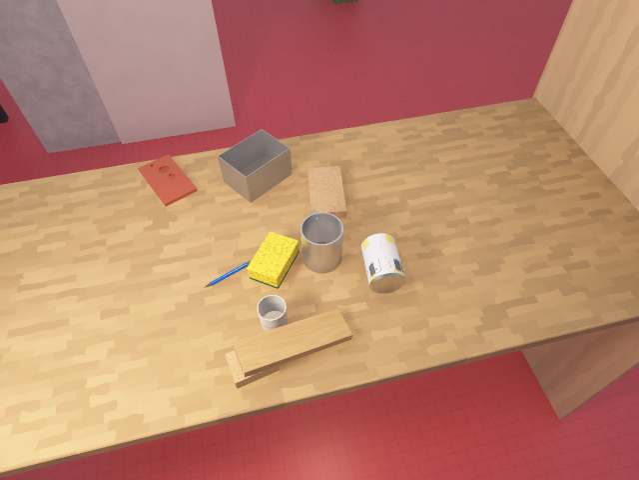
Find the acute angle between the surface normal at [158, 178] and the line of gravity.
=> Approximately 1 degree
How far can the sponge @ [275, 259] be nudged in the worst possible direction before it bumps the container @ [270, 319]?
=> Approximately 52 millimetres
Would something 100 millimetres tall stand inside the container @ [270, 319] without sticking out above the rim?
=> No
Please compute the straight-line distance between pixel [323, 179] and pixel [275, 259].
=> Approximately 276 millimetres
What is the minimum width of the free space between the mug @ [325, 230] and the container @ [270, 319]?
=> Approximately 117 millimetres
